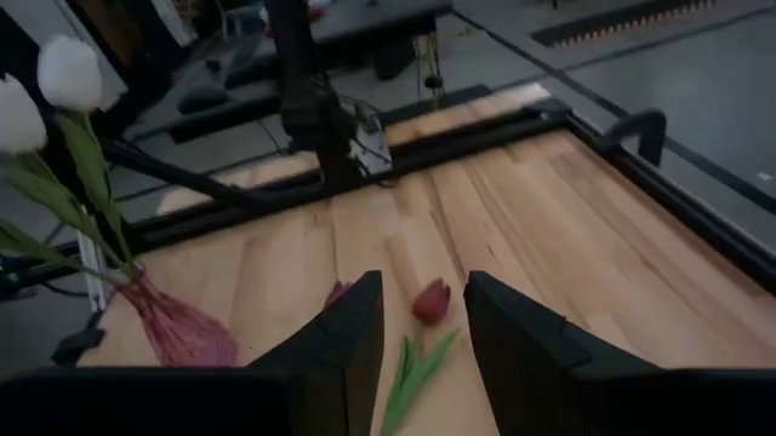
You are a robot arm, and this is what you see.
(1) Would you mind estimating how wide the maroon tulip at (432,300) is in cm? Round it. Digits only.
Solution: 4
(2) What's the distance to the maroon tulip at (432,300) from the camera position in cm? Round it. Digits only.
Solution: 39
